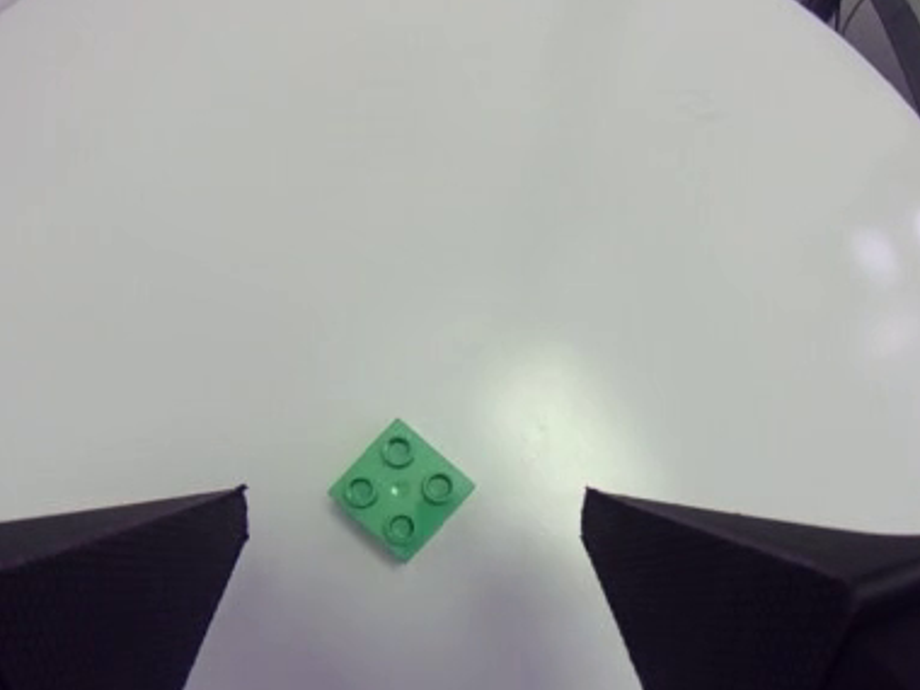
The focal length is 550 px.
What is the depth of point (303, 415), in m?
0.184
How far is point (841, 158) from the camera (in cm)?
21.0
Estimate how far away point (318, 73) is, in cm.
23.1
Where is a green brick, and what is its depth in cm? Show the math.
Location: (403, 487)
Edges: (363, 531), (436, 450)
Apparent span = √((436 − 363)² + (531 − 450)²) = 109 px
Actual span ≈ 3.2 cm
Depth = focal length × actual span ÷ apparent span = 550 × 3.2 ÷ 109 = 16.1 cm
